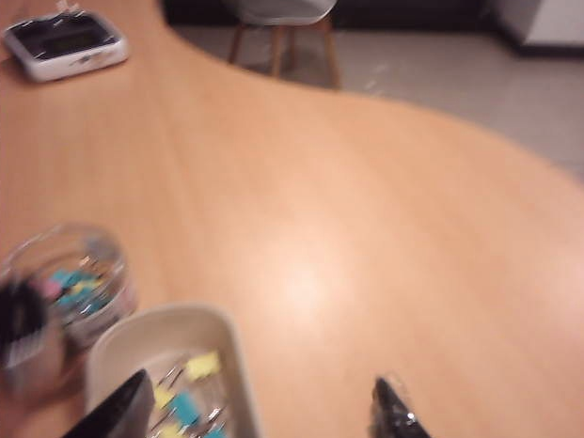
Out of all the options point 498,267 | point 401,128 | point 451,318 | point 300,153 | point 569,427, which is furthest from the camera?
point 401,128

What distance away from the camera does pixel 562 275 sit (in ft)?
1.566

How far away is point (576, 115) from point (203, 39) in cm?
227.1

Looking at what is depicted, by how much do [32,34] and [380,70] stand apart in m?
2.188

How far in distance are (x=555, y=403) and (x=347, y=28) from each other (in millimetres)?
3204

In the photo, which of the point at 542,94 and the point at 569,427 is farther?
the point at 542,94

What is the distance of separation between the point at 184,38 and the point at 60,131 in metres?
2.487

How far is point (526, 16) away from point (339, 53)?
1.236m

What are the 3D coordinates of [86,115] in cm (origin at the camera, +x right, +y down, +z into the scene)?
(-31.5, -16.0, 66.5)

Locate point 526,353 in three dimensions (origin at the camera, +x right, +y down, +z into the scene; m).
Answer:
(0.222, 0.128, 0.404)

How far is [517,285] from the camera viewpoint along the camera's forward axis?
0.465 meters

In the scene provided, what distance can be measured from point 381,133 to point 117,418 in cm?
64.5

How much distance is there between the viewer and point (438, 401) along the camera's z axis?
14.41 inches

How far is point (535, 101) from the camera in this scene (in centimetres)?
239.0

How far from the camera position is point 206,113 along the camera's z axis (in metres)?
0.690

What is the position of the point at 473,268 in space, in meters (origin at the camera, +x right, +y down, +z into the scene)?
(0.204, 0.056, 0.479)

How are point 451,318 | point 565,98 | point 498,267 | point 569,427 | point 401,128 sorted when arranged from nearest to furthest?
1. point 569,427
2. point 451,318
3. point 498,267
4. point 401,128
5. point 565,98

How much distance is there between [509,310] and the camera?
17.32 inches

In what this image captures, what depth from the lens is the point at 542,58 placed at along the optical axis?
283.7cm

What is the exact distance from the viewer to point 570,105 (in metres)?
2.367

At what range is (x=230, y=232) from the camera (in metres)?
0.501

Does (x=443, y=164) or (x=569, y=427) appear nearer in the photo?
(x=569, y=427)

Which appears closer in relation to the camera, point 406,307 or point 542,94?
point 406,307
